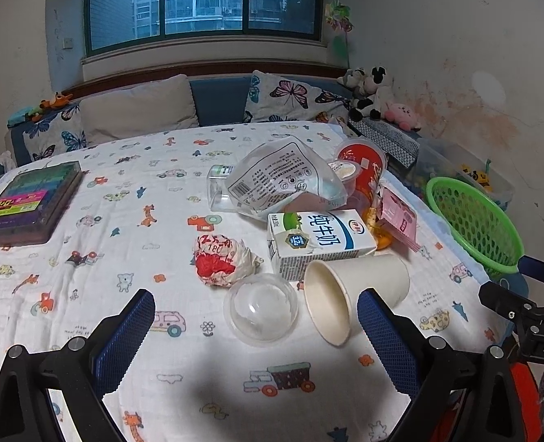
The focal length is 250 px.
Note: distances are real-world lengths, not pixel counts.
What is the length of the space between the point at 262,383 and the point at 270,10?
237.2 centimetres

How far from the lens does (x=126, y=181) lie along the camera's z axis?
39.1cm

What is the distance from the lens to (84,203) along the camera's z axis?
0.340 m

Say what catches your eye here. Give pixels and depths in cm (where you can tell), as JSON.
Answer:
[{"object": "tipped white paper cup", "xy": [352, 294], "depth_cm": 17.6}, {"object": "green basket", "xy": [474, 221]}, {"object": "clear dome lid", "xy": [261, 312]}, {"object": "patterned tablecloth", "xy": [132, 253], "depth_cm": 26.6}, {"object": "crumpled red-white wrapper", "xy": [222, 259], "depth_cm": 21.9}, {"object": "clear plastic bag", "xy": [279, 180]}]

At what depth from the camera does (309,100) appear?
4.045 ft

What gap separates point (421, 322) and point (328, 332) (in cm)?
10.8

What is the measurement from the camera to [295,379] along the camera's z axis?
0.176 m

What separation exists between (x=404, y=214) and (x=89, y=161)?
2.058 feet

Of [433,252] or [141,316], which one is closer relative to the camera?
[141,316]

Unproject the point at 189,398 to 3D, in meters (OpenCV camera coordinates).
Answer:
(-0.062, 0.140, 0.154)

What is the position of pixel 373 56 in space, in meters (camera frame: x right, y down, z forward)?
(0.696, -1.086, 1.309)

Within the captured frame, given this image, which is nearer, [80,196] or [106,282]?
[106,282]

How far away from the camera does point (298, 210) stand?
0.910 feet

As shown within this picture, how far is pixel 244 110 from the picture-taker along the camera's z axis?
1.238m

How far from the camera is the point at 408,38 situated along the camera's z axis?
0.988 m

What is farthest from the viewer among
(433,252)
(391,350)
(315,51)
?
(315,51)

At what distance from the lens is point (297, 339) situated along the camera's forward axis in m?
0.205

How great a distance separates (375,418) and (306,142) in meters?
0.536
